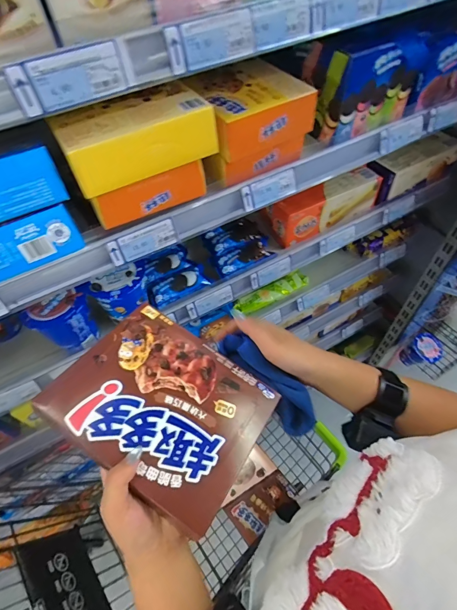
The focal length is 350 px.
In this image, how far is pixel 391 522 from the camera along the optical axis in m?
0.22

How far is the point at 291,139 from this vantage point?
0.49m

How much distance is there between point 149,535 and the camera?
0.30m

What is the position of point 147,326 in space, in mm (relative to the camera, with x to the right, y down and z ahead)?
(-93, 25, 397)

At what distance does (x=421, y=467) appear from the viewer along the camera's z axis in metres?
0.24

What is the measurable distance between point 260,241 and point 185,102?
363 mm

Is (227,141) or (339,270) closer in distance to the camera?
(227,141)

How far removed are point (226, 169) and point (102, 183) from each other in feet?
0.59

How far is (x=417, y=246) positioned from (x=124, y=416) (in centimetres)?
101.5

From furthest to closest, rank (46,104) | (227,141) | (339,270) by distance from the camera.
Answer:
(339,270) > (227,141) > (46,104)

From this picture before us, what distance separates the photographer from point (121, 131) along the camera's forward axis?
351mm

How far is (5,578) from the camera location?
60.6 cm

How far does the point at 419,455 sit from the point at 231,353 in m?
0.22

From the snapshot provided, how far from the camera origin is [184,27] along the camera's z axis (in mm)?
318

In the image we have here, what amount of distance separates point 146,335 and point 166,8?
1.040 feet

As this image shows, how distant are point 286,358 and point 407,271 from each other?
3.175ft

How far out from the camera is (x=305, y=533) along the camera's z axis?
1.114 ft

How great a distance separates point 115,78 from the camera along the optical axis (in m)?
0.32

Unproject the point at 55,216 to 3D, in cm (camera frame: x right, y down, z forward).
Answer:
(-18.4, -9.3, 36.7)

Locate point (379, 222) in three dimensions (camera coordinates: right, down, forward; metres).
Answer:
(0.341, -0.186, 0.780)

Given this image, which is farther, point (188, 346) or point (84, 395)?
point (188, 346)

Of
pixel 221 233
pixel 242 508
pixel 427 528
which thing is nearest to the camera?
pixel 427 528
